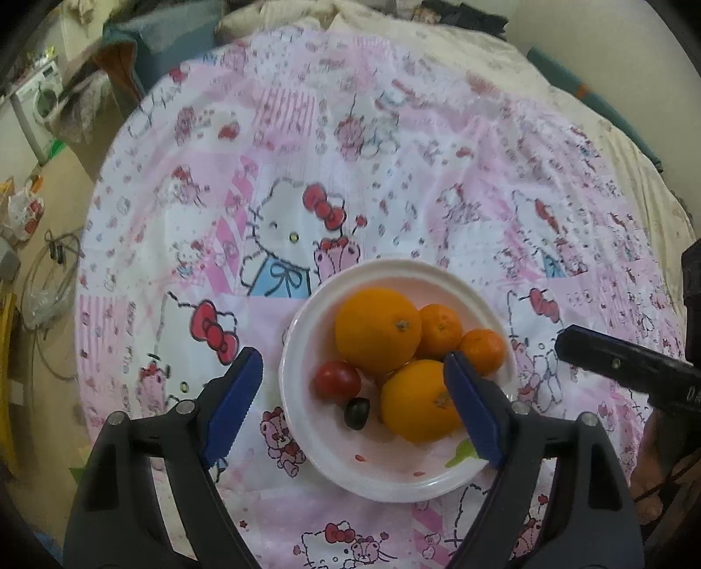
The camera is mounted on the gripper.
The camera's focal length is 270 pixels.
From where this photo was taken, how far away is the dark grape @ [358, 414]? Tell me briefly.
It's roughly 17.2cm from the lens.
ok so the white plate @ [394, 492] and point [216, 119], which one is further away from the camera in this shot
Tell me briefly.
Point [216, 119] is farther.
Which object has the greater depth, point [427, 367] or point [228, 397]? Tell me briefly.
Point [427, 367] is further away.
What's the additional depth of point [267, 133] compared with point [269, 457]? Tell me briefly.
Close to 12.9cm.
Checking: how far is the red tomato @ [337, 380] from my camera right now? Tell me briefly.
17.5cm.
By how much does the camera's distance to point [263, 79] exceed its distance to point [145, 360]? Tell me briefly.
Depth difference is 15.0cm.
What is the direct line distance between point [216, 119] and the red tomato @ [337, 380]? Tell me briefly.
They're about 32.3cm apart.
